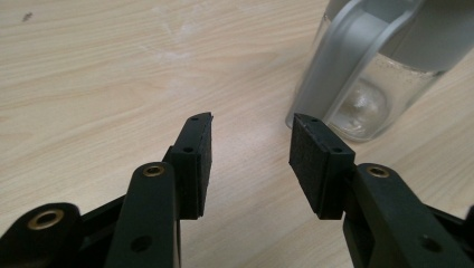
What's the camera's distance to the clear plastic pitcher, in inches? 4.0
